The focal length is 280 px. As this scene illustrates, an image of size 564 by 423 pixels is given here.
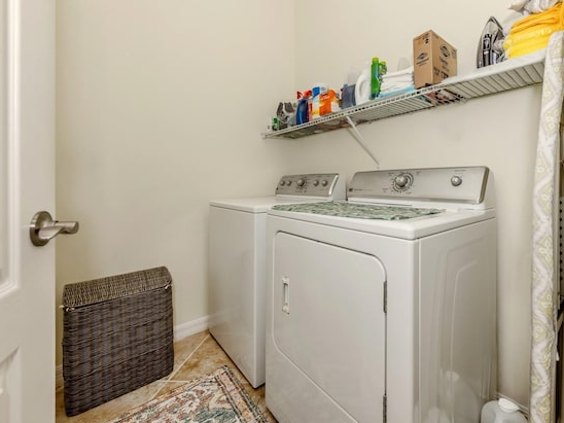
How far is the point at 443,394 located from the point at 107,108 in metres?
2.19

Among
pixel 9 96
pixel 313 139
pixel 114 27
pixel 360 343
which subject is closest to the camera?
pixel 9 96

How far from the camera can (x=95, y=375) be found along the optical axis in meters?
1.47

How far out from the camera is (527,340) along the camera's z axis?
1.15 metres

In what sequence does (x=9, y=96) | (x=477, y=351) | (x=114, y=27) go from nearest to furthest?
(x=9, y=96) < (x=477, y=351) < (x=114, y=27)

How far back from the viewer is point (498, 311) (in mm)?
1222

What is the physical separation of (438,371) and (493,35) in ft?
4.25

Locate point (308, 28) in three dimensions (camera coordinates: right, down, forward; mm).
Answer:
(232, -1568, 2380)

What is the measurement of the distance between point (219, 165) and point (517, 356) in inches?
82.9

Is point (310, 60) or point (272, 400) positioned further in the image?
point (310, 60)

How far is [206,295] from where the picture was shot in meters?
2.16

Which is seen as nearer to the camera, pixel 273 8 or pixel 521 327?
pixel 521 327

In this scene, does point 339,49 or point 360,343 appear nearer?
point 360,343

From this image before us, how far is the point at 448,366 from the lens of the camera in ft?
2.85

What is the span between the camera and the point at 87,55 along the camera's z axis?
1696 mm

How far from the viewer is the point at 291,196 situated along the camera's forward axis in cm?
188

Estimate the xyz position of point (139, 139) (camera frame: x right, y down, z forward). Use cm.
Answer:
(-92, -47, 188)

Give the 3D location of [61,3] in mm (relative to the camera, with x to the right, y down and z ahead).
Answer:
(-1203, -1139, 1610)

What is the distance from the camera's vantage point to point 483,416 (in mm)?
1053

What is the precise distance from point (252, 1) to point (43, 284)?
2544 mm

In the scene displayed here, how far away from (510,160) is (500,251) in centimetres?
42

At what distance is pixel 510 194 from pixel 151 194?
204cm

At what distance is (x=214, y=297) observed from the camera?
6.40 ft
